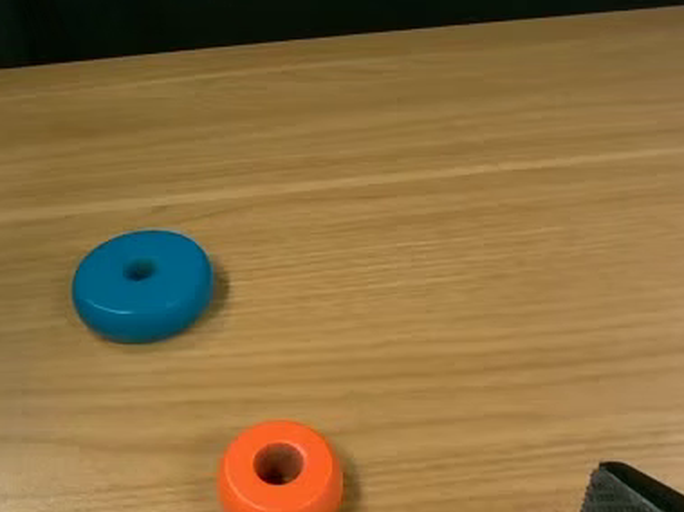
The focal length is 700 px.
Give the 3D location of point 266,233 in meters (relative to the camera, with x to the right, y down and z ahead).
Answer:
(-0.042, -0.012, 0.382)

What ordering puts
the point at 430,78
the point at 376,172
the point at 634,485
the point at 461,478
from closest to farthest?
the point at 634,485 → the point at 461,478 → the point at 376,172 → the point at 430,78

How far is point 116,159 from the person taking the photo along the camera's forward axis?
1.455 ft

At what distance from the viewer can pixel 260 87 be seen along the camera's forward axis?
0.526m

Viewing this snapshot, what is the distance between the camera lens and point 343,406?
28.8cm

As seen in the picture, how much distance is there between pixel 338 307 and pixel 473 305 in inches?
2.46

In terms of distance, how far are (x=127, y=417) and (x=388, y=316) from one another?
0.126 metres

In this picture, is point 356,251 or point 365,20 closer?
point 356,251

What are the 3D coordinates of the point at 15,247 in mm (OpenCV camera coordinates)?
(-181, -4, 370)

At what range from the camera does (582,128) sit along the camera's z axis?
1.546ft

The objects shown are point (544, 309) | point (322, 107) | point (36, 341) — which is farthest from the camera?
point (322, 107)

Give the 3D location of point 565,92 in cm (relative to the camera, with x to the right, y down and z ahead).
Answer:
(15.4, -11.4, 51.2)

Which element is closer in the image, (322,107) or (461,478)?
(461,478)

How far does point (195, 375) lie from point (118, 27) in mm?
484

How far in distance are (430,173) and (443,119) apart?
69mm

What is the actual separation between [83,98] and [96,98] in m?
0.010

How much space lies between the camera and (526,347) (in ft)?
1.041

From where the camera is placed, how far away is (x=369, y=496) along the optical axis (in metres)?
0.256

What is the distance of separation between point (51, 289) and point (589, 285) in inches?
10.37

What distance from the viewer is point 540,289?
347 mm

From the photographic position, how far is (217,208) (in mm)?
401

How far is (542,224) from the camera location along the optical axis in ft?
1.277

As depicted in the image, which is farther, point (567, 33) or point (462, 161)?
point (567, 33)
